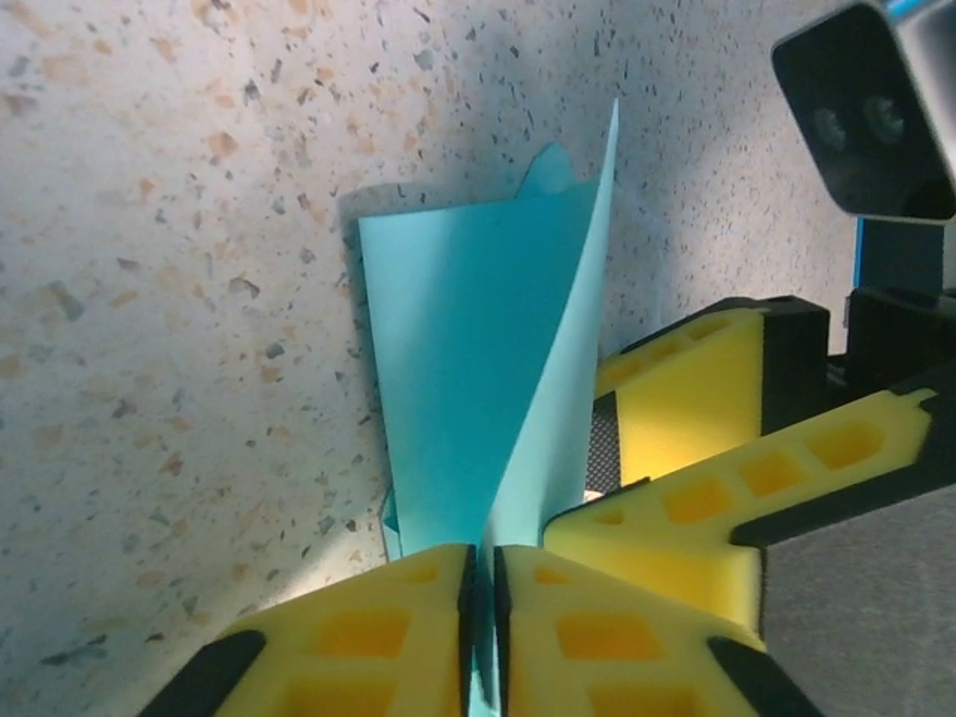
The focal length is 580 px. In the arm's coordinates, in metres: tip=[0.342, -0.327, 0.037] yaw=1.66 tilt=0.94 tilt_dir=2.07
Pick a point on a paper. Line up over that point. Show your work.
Paper: at (486, 292)
Where the gripper would land: (389, 531)
Error right in the image ~ 0.026 m
Error up in the image ~ 0.044 m
Image right, in the arm's axes = (cos(yaw), sin(yaw)) = (cos(1.66), sin(1.66)) = (-0.089, 0.996)
Image up, in the arm's axes = (-sin(yaw), cos(yaw)) = (-0.996, -0.089)
Move = error right * image right + error up * image up = 0.026 * (-0.089, 0.996) + 0.044 * (-0.996, -0.089) = (-0.046, 0.022) m
Goal = tip + move = (0.342, -0.327) + (-0.046, 0.022) = (0.296, -0.305) m
Length of the move = sqrt((-0.046)**2 + 0.022**2) = 0.051 m
Lined up already (within 0.02 m)? 0.051 >= 0.02, so no
